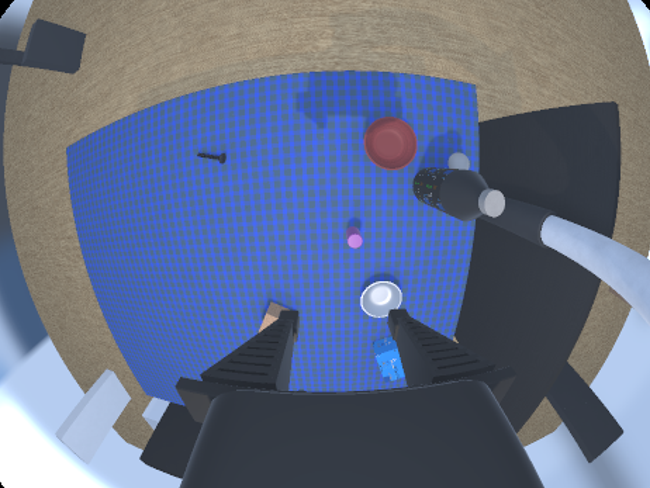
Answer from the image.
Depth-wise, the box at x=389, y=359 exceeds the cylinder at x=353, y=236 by 8.6 cm.
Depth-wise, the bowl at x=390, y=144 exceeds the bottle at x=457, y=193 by 12.7 cm.
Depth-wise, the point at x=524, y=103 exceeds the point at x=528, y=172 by 56.1 cm.
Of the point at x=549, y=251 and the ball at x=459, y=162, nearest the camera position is the ball at x=459, y=162.
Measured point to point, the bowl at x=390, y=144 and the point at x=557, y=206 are 45.2 cm apart.
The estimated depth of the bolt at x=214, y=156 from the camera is 40.1 cm.
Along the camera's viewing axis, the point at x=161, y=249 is 47.2 cm out.
